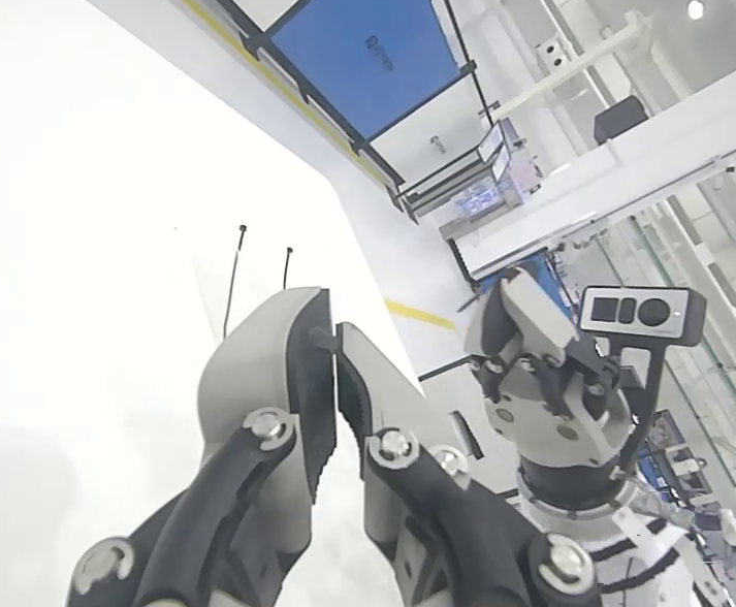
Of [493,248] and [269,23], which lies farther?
[493,248]

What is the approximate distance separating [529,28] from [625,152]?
1.884 m

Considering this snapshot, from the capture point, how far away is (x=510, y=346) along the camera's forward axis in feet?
0.842

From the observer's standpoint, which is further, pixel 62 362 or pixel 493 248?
pixel 493 248

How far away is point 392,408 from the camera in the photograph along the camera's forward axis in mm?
100

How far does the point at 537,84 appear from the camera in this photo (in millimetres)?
3786

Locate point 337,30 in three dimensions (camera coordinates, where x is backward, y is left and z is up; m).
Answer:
(-2.253, 0.167, 1.356)

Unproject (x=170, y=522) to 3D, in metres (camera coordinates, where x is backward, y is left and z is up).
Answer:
(-0.071, 0.032, -0.035)

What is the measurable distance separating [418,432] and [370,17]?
8.473 ft

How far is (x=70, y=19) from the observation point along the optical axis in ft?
1.064

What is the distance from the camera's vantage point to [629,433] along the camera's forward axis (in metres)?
0.282

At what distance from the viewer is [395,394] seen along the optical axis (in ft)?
0.342

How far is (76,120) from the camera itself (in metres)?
0.293

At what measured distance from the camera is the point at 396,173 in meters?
3.519

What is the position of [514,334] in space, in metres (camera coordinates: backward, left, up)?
(-0.256, -0.076, -0.017)

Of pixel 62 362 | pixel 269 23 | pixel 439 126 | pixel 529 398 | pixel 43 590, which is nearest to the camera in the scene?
pixel 43 590

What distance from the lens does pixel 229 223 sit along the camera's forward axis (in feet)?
1.386

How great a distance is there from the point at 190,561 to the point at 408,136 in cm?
333.9

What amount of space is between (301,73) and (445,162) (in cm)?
148.6

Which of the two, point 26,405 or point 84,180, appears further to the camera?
point 84,180

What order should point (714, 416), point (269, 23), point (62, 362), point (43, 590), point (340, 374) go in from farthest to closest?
point (714, 416), point (269, 23), point (62, 362), point (43, 590), point (340, 374)

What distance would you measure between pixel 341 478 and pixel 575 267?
4.057 m

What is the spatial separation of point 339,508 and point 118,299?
25.2 cm
